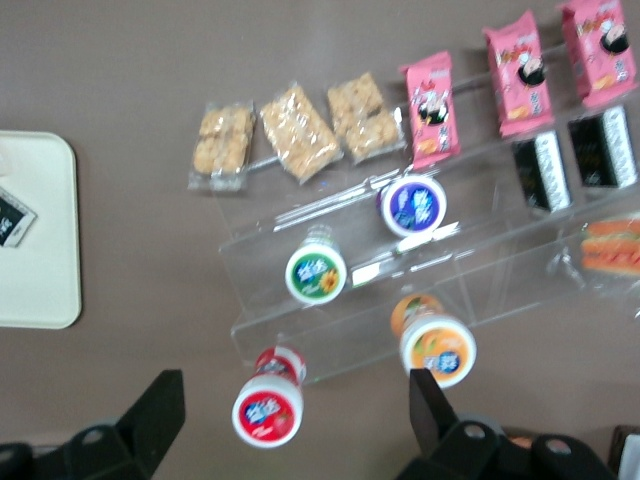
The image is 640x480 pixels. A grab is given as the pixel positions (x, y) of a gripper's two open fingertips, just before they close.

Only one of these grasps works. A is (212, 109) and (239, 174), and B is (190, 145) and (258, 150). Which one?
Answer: B

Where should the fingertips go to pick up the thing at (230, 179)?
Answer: [[191, 142], [258, 150]]

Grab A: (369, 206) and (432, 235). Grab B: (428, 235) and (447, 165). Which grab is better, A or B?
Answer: A

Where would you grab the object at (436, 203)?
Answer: [[399, 244], [417, 166]]

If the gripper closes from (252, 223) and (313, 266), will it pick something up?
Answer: No

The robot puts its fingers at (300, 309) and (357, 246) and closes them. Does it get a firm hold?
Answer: Yes

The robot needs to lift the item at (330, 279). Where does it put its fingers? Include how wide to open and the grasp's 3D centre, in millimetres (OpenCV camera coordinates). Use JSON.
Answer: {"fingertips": [[279, 259], [355, 276]], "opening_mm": 76, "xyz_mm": [-7, 27, 381]}

